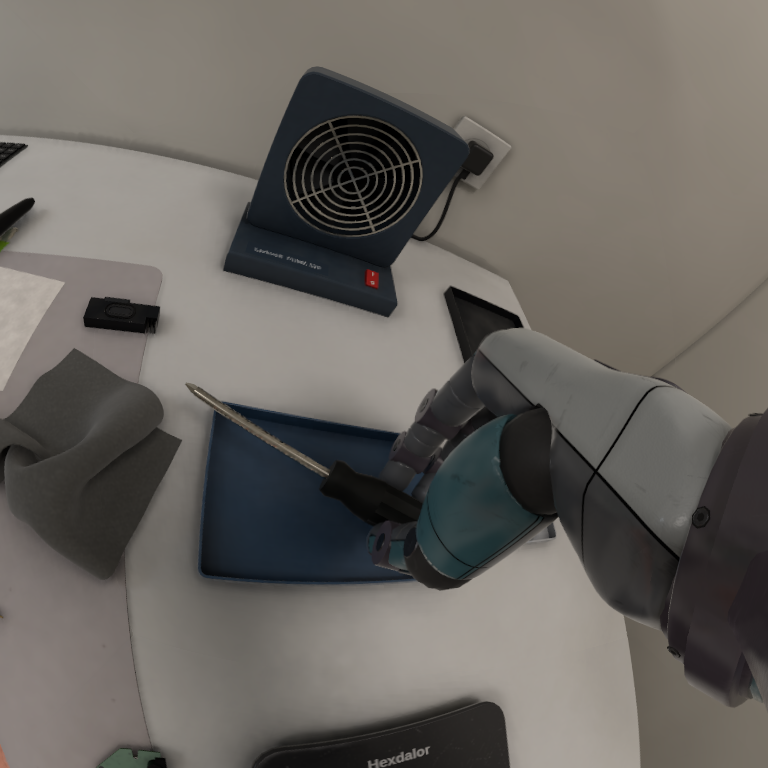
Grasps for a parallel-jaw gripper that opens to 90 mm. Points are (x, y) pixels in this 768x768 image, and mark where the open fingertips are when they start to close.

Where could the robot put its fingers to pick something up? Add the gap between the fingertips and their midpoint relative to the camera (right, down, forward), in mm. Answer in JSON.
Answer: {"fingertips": [[115, 341], [129, 295]], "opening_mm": 46, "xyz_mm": [-192, -49, 222]}

